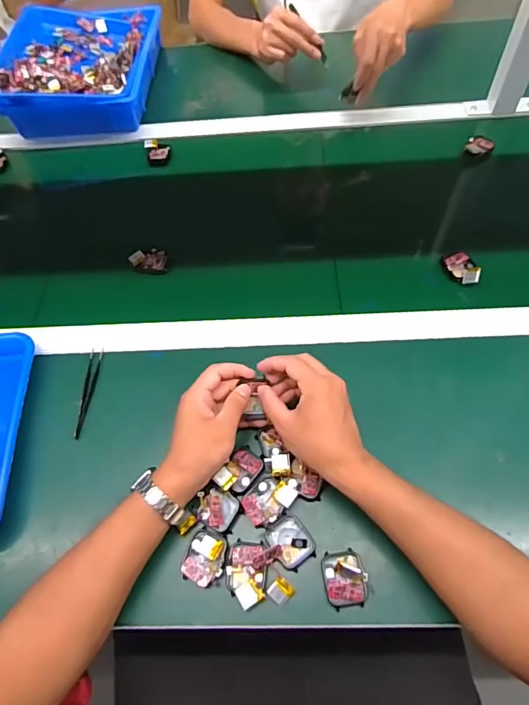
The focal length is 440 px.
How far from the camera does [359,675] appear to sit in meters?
0.566

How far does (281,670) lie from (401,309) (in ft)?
1.646

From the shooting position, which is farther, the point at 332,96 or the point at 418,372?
the point at 332,96

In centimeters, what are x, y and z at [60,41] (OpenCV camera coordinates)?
(-38.5, -58.7, 83.4)

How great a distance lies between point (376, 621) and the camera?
39.5 centimetres

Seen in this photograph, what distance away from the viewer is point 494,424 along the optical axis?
47.9cm

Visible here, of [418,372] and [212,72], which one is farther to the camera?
[212,72]

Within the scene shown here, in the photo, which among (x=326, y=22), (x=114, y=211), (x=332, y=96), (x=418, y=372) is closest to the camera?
(x=418, y=372)

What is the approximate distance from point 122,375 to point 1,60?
65.0cm

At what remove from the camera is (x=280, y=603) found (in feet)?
1.322

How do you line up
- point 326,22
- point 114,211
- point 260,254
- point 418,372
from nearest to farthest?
point 418,372
point 326,22
point 114,211
point 260,254

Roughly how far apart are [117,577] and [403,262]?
50.0cm

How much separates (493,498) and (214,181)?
102.7cm

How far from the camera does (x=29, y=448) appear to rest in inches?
19.89

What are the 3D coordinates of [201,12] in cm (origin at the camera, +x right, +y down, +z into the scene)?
(-12.9, -69.3, 90.1)

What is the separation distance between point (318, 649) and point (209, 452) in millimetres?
365

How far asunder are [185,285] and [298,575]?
573mm

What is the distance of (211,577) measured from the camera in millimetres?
413

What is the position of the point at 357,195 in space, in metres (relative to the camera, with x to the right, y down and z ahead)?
(0.241, -0.407, 1.143)

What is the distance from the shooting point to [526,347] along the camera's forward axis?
52.1 centimetres

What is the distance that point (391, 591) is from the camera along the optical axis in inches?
15.86

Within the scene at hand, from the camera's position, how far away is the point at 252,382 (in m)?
0.466

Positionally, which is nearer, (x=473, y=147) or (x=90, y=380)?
(x=90, y=380)
